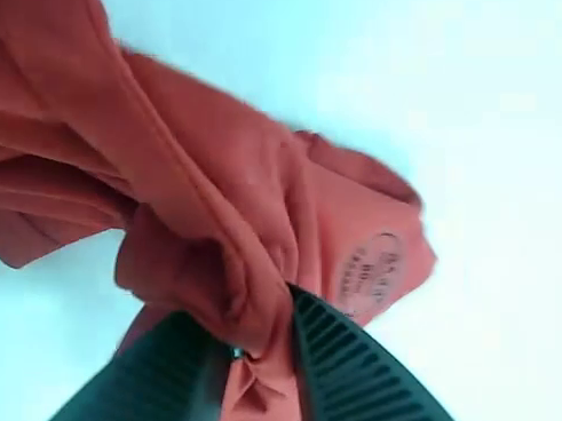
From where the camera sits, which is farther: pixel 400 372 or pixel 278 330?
pixel 278 330

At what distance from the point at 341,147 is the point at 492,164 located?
57 mm

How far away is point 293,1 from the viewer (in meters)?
0.163

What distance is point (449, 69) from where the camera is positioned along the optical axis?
17.8cm

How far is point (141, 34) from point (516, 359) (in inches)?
7.47

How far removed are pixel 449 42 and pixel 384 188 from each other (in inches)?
2.11

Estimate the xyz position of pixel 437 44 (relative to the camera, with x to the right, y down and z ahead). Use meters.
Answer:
(0.053, -0.056, 0.175)

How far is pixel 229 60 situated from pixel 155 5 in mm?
27

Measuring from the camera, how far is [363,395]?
9.3 centimetres

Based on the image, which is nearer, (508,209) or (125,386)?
(125,386)

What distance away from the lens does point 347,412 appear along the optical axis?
8.9 cm

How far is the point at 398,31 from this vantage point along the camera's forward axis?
172 mm

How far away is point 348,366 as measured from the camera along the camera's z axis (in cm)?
10.1

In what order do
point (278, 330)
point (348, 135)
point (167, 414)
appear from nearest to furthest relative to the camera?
point (167, 414)
point (278, 330)
point (348, 135)

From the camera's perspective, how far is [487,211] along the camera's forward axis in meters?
0.191

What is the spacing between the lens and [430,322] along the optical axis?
0.205 m

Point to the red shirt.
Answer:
[202, 209]

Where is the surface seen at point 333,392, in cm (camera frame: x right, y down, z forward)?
(1.0, 3.4, 9.5)
